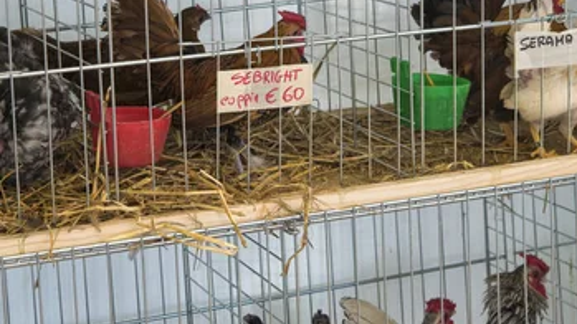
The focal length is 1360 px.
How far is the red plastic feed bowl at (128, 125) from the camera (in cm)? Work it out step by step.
Endpoints: (88, 116), (172, 116)
Actual span: about 12.0 cm
Span in the image = 172 - 88 = 84 px
Distance = focal length * actual span / span in the image = 1360 * 12.0 / 84 = 194.3 cm
